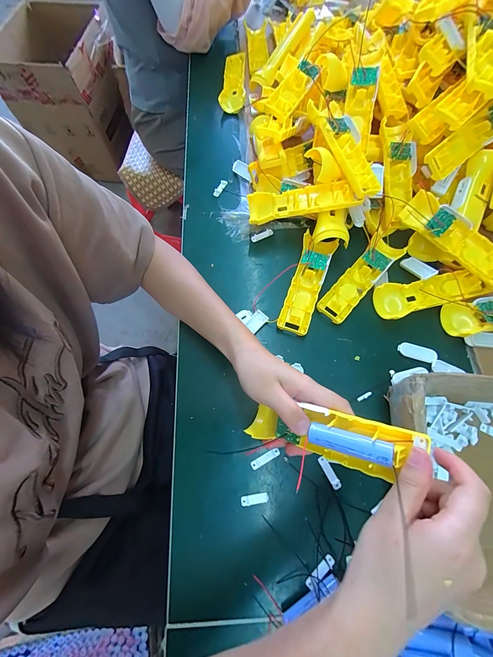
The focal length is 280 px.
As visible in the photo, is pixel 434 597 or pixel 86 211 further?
pixel 86 211

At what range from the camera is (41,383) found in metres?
0.24

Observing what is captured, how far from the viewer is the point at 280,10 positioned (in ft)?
2.09

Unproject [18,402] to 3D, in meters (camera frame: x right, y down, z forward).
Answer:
(-0.187, 0.061, 0.226)

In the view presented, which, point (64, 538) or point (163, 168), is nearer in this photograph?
point (64, 538)

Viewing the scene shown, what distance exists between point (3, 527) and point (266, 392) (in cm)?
21.9

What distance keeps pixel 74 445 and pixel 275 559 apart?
9.81 inches

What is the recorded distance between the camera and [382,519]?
7.63 inches

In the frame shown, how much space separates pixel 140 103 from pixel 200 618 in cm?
99.5

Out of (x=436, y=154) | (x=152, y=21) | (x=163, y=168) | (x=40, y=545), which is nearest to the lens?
(x=40, y=545)

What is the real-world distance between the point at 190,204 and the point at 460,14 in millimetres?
468

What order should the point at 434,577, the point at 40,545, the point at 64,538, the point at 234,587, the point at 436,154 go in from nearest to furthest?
the point at 434,577, the point at 40,545, the point at 234,587, the point at 64,538, the point at 436,154

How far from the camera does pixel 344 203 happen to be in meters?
0.39

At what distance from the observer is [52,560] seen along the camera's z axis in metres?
0.33

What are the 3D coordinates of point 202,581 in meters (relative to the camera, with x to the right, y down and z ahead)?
(-0.047, 0.268, 0.291)

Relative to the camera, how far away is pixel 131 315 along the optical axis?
3.860 ft

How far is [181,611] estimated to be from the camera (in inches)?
11.09

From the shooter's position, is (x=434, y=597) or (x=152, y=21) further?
(x=152, y=21)

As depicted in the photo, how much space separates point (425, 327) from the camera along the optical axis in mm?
384

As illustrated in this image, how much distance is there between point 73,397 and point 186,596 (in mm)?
237

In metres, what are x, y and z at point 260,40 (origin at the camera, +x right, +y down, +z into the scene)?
(0.030, -0.603, 0.577)

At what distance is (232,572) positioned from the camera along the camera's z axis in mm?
292

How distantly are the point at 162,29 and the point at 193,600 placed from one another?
921 millimetres
